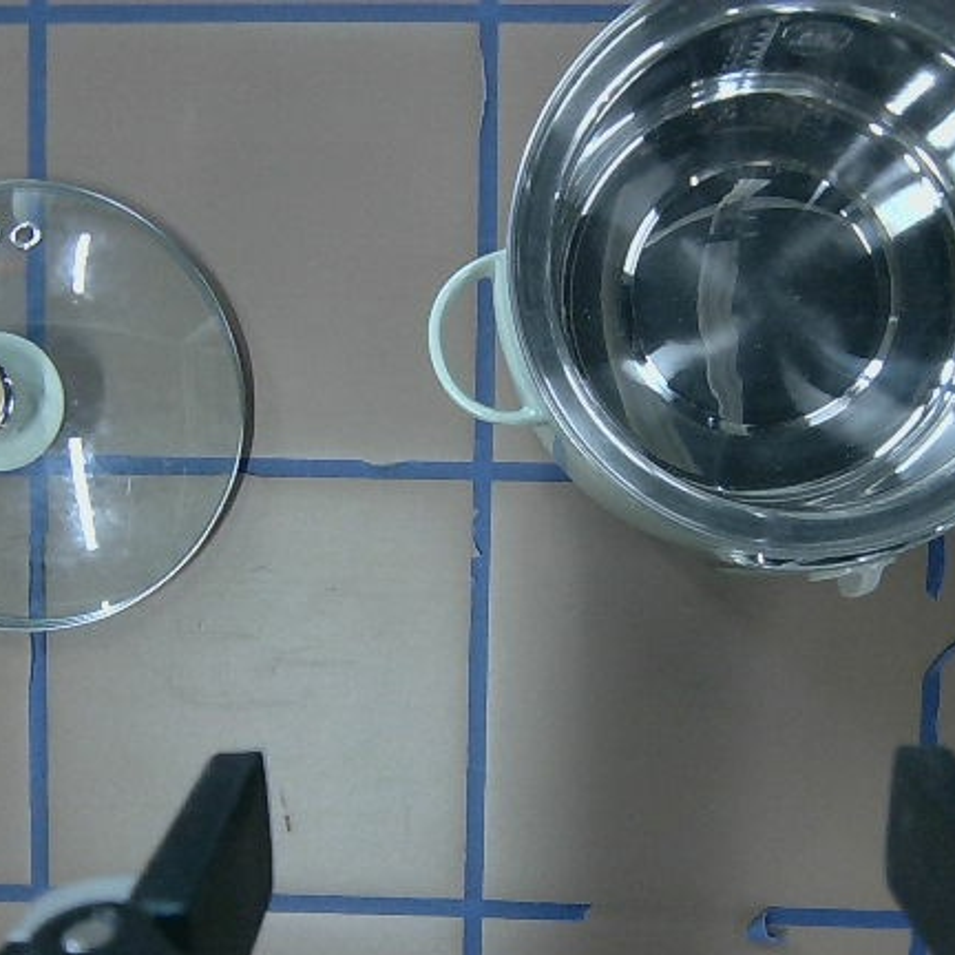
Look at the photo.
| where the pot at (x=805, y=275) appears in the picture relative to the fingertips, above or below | above |
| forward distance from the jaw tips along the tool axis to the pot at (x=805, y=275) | 362 millimeters |
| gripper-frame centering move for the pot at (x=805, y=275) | right: 125 millimeters; up: 87 millimeters |
